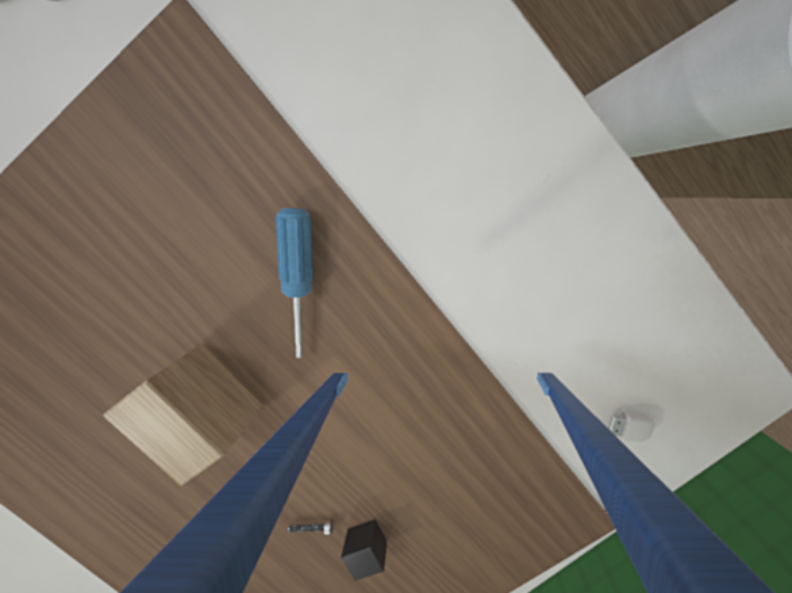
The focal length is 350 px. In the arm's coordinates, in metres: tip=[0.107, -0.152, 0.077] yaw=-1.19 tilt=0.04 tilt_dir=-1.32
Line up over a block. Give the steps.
Block: at (187, 415)
Going straight down, the gripper lands at: (437, 328)
Gap right in the image ≈ -0.137 m
Gap up in the image ≈ -0.030 m
Image right, in the arm's axes = (cos(yaw), sin(yaw)) = (cos(-1.19), sin(-1.19)) = (0.372, -0.928)
Image up, in the arm's axes = (-sin(yaw), cos(yaw)) = (0.928, 0.372)
Move = gap right × image right + gap up × image up = -0.137 × (0.372, -0.928) + (-0.030) × (0.928, 0.372) = (-0.079, 0.116) m
New position = tip + move = (0.107, -0.152) + (-0.079, 0.116) = (0.028, -0.036) m
Distance to move = √((-0.079)² + 0.116²) = 0.140 m
Lined up before the move (within 0.02 m)? 0.140 ≥ 0.02, so no
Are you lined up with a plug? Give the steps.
Plug: at (631, 426)
Going straight down, the gripper lands at: (437, 328)
Gap right in the image ≈ 0.133 m
Gap up in the image ≈ -0.072 m
Image right, in the arm's axes = (cos(yaw), sin(yaw)) = (cos(-1.19), sin(-1.19)) = (0.372, -0.928)
Image up, in the arm's axes = (-sin(yaw), cos(yaw)) = (0.928, 0.372)
Move = gap right × image right + gap up × image up = 0.133 × (0.372, -0.928) + (-0.072) × (0.928, 0.372) = (-0.017, -0.150) m
New position = tip + move = (0.107, -0.152) + (-0.017, -0.150) = (0.090, -0.302) m
Distance to move = √((-0.017)² + (-0.150)²) = 0.151 m
Lined up (within 0.02 m)? 0.151 ≥ 0.02, so no
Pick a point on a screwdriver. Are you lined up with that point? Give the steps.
Screwdriver: at (295, 261)
Going straight down, the gripper lands at: (437, 328)
Gap right in the image ≈ -0.082 m
Gap up in the image ≈ 0.049 m
Image right, in the arm's axes = (cos(yaw), sin(yaw)) = (cos(-1.19), sin(-1.19)) = (0.372, -0.928)
Image up, in the arm's axes = (-sin(yaw), cos(yaw)) = (0.928, 0.372)
Move = gap right × image right + gap up × image up = -0.082 × (0.372, -0.928) + 0.049 × (0.928, 0.372) = (0.015, 0.094) m
New position = tip + move = (0.107, -0.152) + (0.015, 0.094) = (0.122, -0.058) m
Distance to move = √(0.015² + 0.094²) = 0.095 m
Lined up (within 0.02 m)? 0.095 ≥ 0.02, so no
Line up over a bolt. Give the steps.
Bolt: at (314, 527)
Going straight down, the gripper lands at: (437, 328)
Gap right in the image ≈ -0.091 m
Gap up in the image ≈ -0.152 m
Image right, in the arm's axes = (cos(yaw), sin(yaw)) = (cos(-1.19), sin(-1.19)) = (0.372, -0.928)
Image up, in the arm's axes = (-sin(yaw), cos(yaw)) = (0.928, 0.372)
Move = gap right × image right + gap up × image up = -0.091 × (0.372, -0.928) + (-0.152) × (0.928, 0.372) = (-0.175, 0.028) m
New position = tip + move = (0.107, -0.152) + (-0.175, 0.028) = (-0.068, -0.124) m
Distance to move = √((-0.175)² + 0.028²) = 0.177 m
Lined up before the move (within 0.02 m)? 0.177 ≥ 0.02, so no
